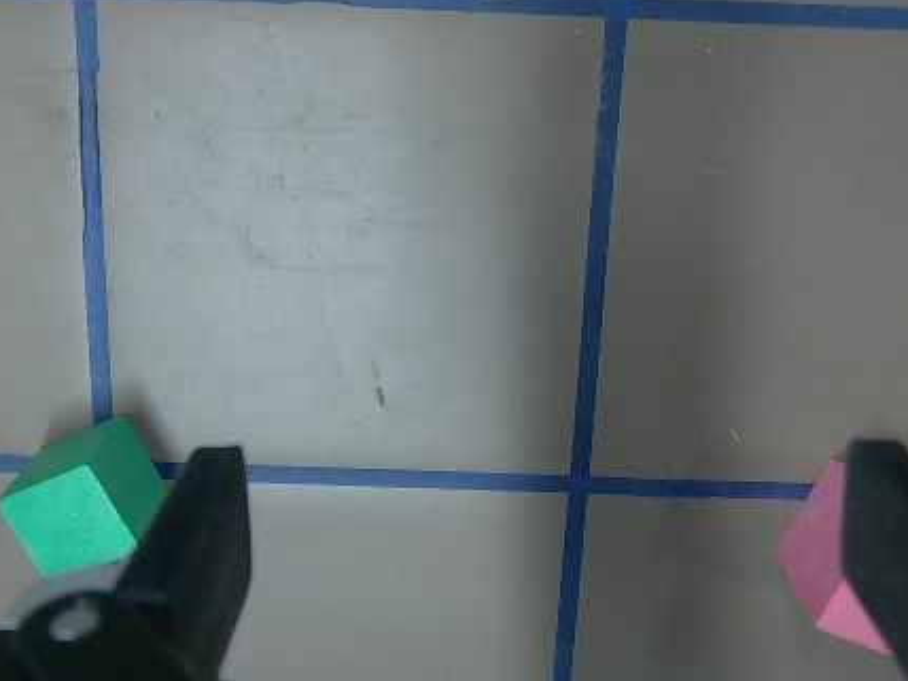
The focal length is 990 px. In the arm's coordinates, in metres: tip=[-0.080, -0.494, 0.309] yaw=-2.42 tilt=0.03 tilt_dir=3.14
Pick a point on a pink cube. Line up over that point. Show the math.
Pink cube: at (811, 548)
Spot straight below the gripper: (495, 153)
Error right in the picture ~ 0.153 m
Error up in the picture ~ -0.197 m
Picture right, in the arm's axes = (cos(yaw), sin(yaw)) = (cos(-2.42), sin(-2.42)) = (-0.751, -0.661)
Picture up, in the arm's axes = (-sin(yaw), cos(yaw)) = (0.661, -0.751)
Move = error right * picture right + error up * picture up = 0.153 * (-0.751, -0.661) + (-0.197) * (0.661, -0.751) = (-0.245, 0.047) m
Goal = tip + move = (-0.080, -0.494) + (-0.245, 0.047) = (-0.325, -0.447) m
Distance to move = sqrt((-0.245)**2 + 0.047**2) = 0.249 m
Lined up before the move (within 0.02 m)? 0.249 >= 0.02, so no
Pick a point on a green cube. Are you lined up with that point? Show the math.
Green cube: at (85, 499)
Spot straight below the gripper: (495, 153)
Error right in the picture ~ -0.188 m
Error up in the picture ~ -0.146 m
Picture right, in the arm's axes = (cos(yaw), sin(yaw)) = (cos(-2.42), sin(-2.42)) = (-0.751, -0.661)
Picture up, in the arm's axes = (-sin(yaw), cos(yaw)) = (0.661, -0.751)
Move = error right * picture right + error up * picture up = -0.188 * (-0.751, -0.661) + (-0.146) * (0.661, -0.751) = (0.045, 0.234) m
Goal = tip + move = (-0.080, -0.494) + (0.045, 0.234) = (-0.035, -0.260) m
Distance to move = sqrt(0.045**2 + 0.234**2) = 0.238 m
Lined up (within 0.02 m)? 0.238 >= 0.02, so no
